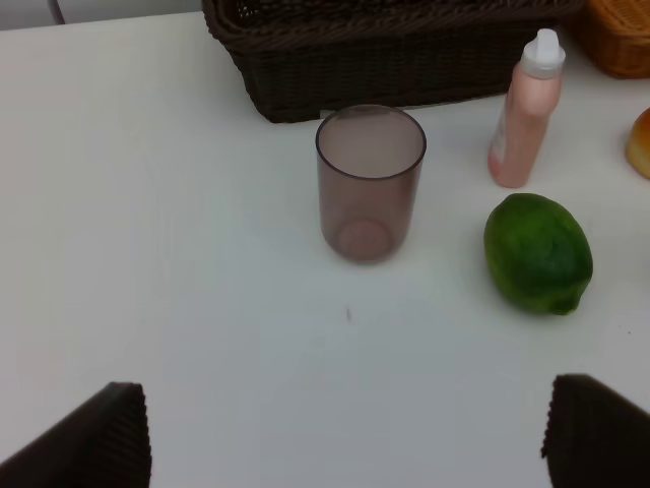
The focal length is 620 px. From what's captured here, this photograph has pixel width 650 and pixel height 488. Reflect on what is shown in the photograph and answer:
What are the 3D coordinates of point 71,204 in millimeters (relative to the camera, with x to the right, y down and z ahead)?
(-204, -28, 506)

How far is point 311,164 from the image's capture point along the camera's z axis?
0.536m

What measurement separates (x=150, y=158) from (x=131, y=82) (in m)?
0.113

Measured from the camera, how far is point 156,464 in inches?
14.53

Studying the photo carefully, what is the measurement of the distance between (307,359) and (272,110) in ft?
0.797

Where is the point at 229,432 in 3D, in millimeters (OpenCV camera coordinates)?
(-58, 119, 383)

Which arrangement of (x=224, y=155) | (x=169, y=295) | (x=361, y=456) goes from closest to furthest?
1. (x=361, y=456)
2. (x=169, y=295)
3. (x=224, y=155)

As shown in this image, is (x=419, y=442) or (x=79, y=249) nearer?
(x=419, y=442)

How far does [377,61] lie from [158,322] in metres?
0.271

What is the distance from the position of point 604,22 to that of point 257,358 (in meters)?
0.433

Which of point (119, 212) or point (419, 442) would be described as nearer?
point (419, 442)

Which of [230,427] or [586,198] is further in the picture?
[586,198]

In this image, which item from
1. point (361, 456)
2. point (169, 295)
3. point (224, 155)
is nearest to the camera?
point (361, 456)

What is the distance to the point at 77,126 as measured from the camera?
1.861 feet

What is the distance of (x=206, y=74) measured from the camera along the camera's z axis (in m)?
0.618

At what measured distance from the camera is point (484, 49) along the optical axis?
20.42 inches

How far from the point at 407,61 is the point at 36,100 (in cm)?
35.1

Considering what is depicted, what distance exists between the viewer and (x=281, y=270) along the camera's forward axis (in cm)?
46.2

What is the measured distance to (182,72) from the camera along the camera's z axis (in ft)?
2.031

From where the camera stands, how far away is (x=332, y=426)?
0.385 metres

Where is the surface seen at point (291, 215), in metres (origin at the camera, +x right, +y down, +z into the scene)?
(-0.025, -0.020, 0.498)

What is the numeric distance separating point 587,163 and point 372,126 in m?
0.221

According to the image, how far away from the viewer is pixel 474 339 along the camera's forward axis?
0.424 meters
